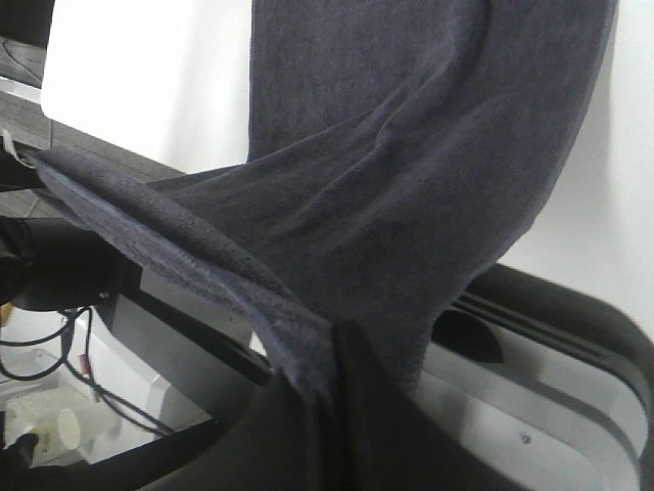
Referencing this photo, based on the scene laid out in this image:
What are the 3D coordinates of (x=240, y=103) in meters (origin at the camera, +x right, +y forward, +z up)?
(-0.082, 0.487, 0.118)

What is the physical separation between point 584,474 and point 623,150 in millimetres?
310

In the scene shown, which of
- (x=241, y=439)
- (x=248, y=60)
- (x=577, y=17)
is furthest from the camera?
(x=248, y=60)

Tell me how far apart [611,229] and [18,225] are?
1.552 feet

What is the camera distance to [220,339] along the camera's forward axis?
0.506 metres

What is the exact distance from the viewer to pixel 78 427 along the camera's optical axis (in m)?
0.934

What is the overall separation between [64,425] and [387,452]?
1.065m

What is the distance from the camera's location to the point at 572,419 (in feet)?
1.588

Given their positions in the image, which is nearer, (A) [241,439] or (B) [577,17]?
(A) [241,439]

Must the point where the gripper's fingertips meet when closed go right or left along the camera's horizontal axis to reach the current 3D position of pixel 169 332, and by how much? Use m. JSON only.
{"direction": "left", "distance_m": 0.155}

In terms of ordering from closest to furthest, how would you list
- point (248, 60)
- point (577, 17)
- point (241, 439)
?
point (241, 439) → point (577, 17) → point (248, 60)

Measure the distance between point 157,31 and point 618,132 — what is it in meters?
0.452

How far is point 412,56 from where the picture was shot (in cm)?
36.9

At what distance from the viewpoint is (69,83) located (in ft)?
2.088

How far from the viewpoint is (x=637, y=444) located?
0.518 metres

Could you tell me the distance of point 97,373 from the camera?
968 millimetres

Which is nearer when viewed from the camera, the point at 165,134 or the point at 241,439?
the point at 241,439

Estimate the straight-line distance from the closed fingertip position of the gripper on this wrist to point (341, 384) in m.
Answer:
0.028

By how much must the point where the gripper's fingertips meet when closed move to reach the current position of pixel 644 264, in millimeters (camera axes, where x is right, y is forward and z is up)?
(190, 189, 9)

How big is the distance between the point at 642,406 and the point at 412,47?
47.6 centimetres

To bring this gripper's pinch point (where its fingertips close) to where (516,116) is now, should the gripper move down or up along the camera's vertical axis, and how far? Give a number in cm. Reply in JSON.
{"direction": "up", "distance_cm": 10.0}

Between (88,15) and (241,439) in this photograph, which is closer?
(241,439)

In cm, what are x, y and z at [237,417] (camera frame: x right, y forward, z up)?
(-8.4, 48.4, -17.9)

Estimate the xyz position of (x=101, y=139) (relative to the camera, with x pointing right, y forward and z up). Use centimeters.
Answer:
(-26.4, 60.4, 10.3)

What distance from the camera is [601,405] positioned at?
23.23 inches

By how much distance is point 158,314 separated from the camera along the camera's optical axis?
0.514 m
